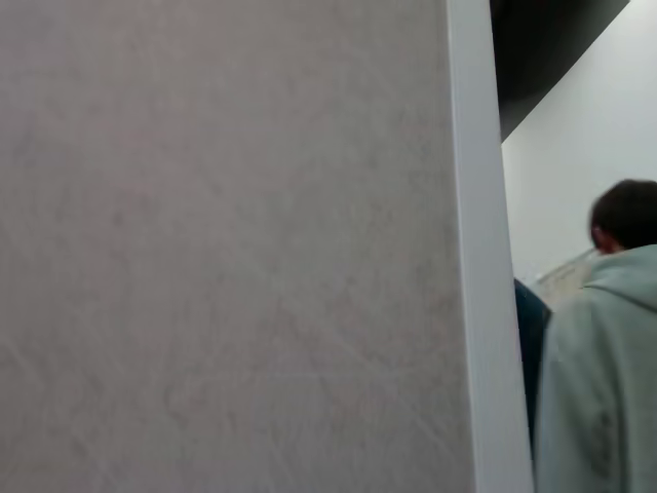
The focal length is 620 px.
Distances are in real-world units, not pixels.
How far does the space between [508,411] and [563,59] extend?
4.28 metres

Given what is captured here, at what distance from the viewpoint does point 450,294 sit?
0.70 metres

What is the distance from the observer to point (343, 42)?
801 mm

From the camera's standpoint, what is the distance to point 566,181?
4253 millimetres

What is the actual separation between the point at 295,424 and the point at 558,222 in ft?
13.13

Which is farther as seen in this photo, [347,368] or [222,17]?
[222,17]

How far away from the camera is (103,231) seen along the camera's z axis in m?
0.65

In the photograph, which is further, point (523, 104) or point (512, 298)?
point (523, 104)

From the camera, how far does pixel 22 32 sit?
0.71 metres

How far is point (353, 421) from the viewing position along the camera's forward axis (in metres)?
0.63

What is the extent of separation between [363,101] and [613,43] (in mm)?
3709

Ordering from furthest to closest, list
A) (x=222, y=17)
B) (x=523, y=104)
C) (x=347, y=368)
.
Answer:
(x=523, y=104) → (x=222, y=17) → (x=347, y=368)

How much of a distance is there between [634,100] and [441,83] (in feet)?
10.83

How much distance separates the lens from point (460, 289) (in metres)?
0.71

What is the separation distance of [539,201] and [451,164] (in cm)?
404.8

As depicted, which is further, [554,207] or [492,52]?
[554,207]

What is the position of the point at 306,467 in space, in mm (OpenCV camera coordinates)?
(-28, 213, 607)

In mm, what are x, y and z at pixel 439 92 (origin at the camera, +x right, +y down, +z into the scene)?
(135, -200, 804)

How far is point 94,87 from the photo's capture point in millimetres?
708

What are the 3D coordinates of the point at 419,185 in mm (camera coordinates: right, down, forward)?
(102, -75, 748)

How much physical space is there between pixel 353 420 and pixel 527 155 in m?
4.55

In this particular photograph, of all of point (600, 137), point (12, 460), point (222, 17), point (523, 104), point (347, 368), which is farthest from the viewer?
point (523, 104)

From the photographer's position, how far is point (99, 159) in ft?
2.22
